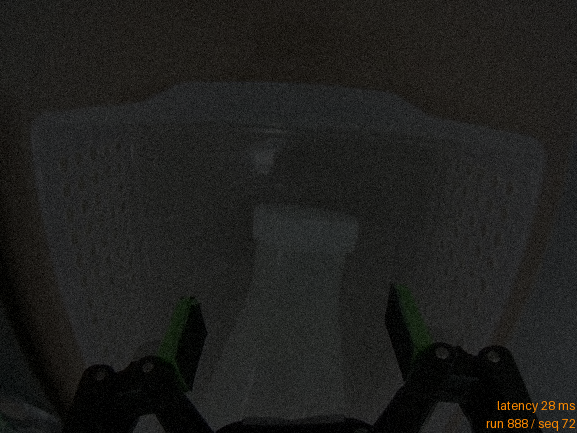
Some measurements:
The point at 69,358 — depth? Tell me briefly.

Approximately 24.7 cm.

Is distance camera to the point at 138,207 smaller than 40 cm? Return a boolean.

True

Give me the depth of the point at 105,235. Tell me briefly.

16.1 cm or so.

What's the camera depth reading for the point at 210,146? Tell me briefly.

That's 17.8 cm.

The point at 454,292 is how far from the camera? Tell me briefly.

Maybe 16.3 cm.

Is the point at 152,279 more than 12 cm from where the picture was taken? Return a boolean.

True

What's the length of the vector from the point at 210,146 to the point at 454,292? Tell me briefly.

Around 16.0 cm.

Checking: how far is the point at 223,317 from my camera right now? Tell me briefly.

I'd estimate 21.8 cm.

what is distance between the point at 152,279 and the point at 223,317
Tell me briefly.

Straight line: 5.6 cm.

